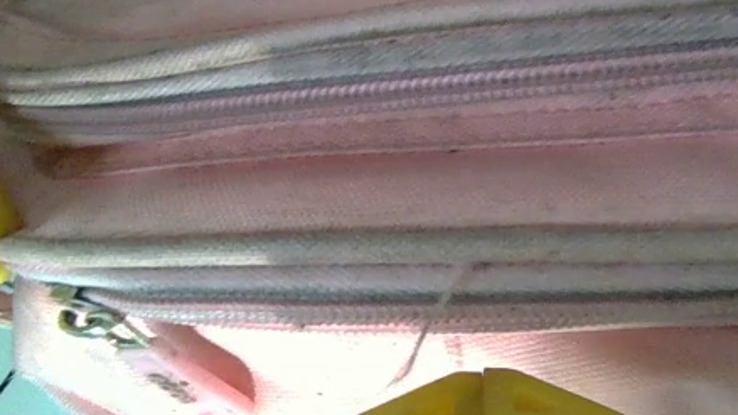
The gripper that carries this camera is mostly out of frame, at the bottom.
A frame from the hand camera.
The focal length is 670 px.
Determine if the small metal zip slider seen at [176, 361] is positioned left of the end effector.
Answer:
Yes
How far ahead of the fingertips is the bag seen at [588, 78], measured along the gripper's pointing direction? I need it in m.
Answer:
0.031 m
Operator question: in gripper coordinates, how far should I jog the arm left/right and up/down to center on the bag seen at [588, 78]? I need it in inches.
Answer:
Right by 0.7 in; up by 1.5 in
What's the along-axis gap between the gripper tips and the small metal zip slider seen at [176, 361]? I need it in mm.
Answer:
21 mm
